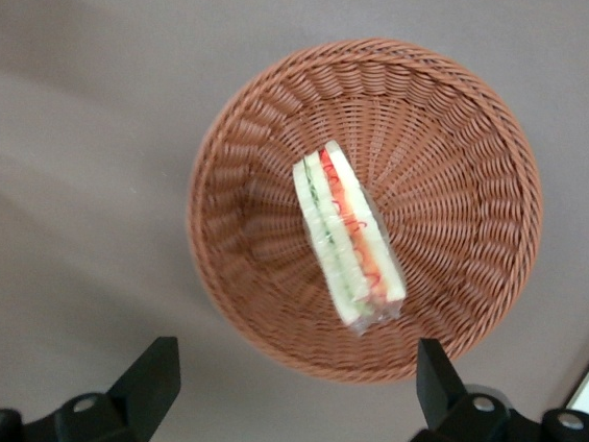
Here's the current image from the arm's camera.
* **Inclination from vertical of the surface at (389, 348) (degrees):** 35
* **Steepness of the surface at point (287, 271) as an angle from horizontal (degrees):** 4
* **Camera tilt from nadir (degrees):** 15
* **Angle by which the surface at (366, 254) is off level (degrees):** 42
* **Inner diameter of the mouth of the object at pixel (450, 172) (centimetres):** 27.3
